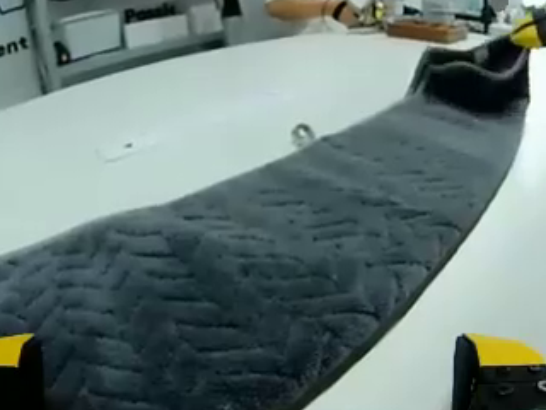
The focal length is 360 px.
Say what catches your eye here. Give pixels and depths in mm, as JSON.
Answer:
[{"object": "white table", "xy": [205, 106], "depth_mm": 495}]

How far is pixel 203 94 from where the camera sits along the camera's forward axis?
55.6cm

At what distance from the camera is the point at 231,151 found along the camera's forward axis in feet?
1.15

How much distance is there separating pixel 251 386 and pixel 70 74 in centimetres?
223.5

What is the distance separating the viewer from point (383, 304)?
16.7 cm

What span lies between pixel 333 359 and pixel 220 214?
0.434ft

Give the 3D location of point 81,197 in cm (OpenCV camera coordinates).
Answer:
(-17.0, -0.5, 29.0)

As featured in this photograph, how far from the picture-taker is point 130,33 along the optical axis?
200.9 centimetres

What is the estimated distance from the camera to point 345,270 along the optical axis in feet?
0.62

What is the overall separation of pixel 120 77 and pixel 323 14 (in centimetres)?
89.3

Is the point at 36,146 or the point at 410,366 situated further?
the point at 36,146

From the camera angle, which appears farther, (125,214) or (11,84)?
(11,84)

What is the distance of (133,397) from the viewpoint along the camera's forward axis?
0.12 metres

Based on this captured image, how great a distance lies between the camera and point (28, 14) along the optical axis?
69.81 inches

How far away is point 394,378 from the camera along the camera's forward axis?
13.8cm

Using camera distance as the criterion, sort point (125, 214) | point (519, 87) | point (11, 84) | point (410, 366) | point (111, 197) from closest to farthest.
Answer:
point (410, 366) < point (125, 214) < point (111, 197) < point (519, 87) < point (11, 84)

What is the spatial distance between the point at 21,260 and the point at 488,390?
0.24 metres

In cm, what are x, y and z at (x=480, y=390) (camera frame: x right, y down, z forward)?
(5.2, 4.7, 7.1)
